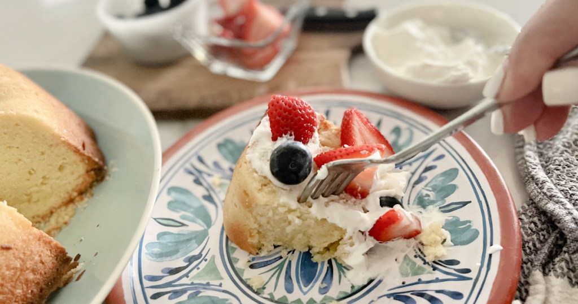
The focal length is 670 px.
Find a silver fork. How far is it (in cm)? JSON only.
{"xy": [359, 164], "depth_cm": 29.9}
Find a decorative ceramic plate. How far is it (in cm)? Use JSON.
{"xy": [227, 269], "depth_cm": 31.8}
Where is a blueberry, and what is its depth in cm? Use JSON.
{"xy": [290, 163], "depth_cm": 30.1}
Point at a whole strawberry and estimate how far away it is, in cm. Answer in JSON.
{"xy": [291, 118], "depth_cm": 31.6}
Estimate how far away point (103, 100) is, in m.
0.396
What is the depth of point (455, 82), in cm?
37.4
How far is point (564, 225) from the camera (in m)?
0.296
